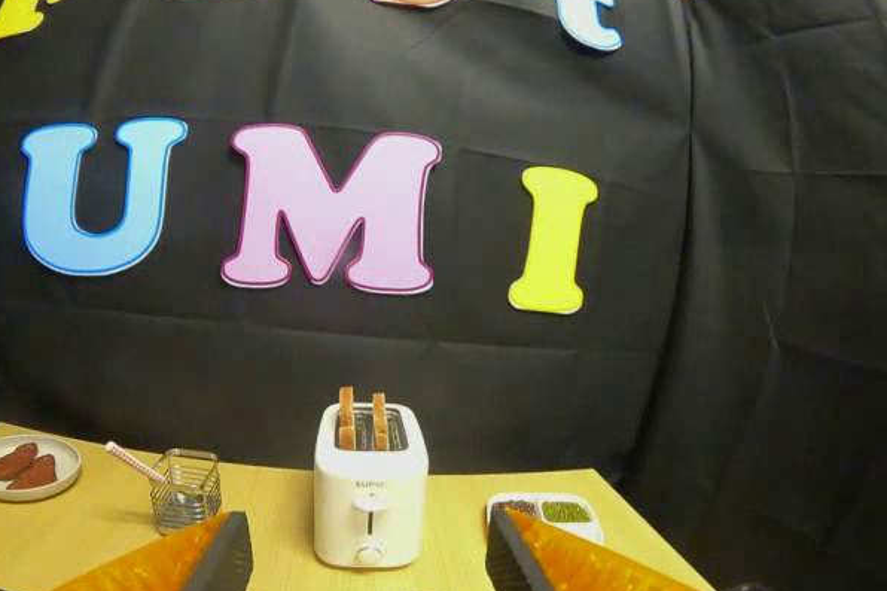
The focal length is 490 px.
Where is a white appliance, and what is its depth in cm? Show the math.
Location: (372, 481)
Endpoints: (315, 483), (425, 487)
Apparent size = sqrt((425 - 315)^2 + (487 - 483)^2) = 110 px
Actual size ≈ 11.4 cm
Depth = focal length * actual size / apparent size = 490 * 11.4 / 110 = 50.8 cm
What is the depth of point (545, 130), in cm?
82.1
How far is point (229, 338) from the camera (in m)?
0.789
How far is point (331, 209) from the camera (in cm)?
78.4
